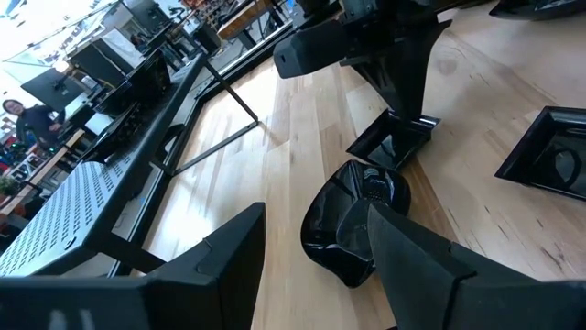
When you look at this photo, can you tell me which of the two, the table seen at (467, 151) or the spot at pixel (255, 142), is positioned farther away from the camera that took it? the spot at pixel (255, 142)
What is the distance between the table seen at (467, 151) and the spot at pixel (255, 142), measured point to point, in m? 0.304 m
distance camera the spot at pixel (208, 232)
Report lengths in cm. 37.4 cm
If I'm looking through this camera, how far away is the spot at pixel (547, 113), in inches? 7.5 in
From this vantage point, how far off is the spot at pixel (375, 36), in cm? 22.6 cm
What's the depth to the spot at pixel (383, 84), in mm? 256 mm
